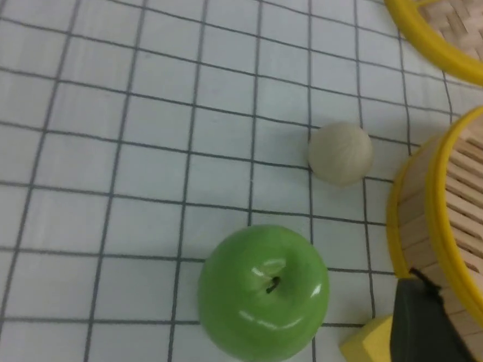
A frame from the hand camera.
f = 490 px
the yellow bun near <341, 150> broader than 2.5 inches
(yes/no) no
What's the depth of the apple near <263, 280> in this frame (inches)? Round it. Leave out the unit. 11
